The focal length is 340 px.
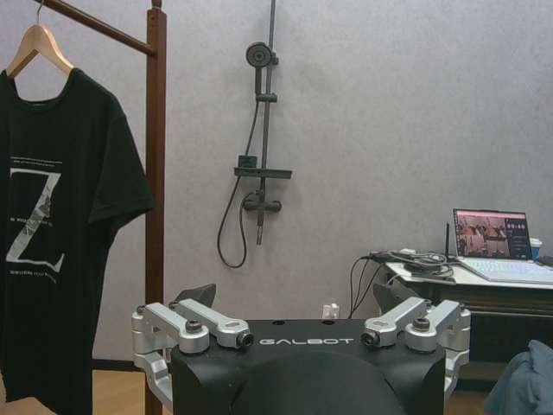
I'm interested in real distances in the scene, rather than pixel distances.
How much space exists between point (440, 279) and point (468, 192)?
69.8cm

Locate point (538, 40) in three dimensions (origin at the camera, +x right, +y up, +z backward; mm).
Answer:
(1282, 839, -1657)

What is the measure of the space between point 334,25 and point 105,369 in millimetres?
2135

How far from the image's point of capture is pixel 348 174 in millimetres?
1727

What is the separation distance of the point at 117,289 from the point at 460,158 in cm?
189.9

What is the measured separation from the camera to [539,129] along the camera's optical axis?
1.697 meters

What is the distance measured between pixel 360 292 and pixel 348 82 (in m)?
1.065

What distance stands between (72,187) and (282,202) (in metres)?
1.204

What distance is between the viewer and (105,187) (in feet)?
1.839

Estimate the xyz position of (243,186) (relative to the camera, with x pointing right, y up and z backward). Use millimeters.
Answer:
(-173, 127, -1728)

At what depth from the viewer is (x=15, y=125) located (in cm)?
65.3

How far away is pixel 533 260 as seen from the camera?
1582 mm

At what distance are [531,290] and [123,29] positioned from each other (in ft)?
6.864

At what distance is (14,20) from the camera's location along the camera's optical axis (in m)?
1.677

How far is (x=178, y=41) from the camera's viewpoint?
65.87 inches

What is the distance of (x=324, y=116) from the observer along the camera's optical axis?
1702mm

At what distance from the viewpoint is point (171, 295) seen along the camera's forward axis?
1787 millimetres

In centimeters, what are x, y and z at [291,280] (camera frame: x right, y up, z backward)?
(7.4, -36.1, -178.0)
